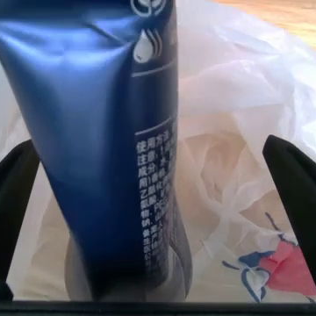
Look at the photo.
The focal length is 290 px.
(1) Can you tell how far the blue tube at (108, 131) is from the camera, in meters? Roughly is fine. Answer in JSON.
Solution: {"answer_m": 0.05}
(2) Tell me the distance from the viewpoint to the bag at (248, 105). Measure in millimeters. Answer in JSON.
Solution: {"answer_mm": 166}
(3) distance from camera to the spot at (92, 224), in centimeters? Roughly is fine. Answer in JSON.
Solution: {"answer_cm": 7}
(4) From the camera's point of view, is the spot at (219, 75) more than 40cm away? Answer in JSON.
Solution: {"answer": false}
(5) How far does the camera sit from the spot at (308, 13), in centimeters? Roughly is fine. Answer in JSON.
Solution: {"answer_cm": 29}
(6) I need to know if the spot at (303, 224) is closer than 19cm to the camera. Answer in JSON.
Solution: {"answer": true}
